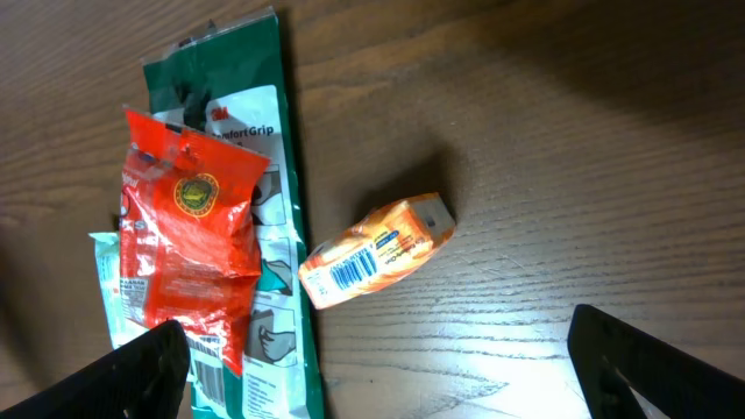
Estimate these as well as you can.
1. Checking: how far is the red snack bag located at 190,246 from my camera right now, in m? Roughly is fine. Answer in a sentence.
The red snack bag located at 190,246 appears at a camera distance of 0.23m.
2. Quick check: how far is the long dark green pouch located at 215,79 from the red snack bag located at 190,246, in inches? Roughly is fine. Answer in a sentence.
Measured point to point, the long dark green pouch located at 215,79 and the red snack bag located at 190,246 are 4in apart.
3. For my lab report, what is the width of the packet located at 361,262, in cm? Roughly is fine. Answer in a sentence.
The physical width of the packet located at 361,262 comes out to 3cm.
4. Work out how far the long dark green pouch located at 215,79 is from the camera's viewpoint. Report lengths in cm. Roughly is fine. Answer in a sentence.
The long dark green pouch located at 215,79 sits 25cm from the camera.
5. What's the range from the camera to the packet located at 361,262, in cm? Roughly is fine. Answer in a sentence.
In camera coordinates, the packet located at 361,262 has a depth of 18cm.
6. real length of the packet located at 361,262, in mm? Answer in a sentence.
The physical length of the packet located at 361,262 comes to roughly 82mm.
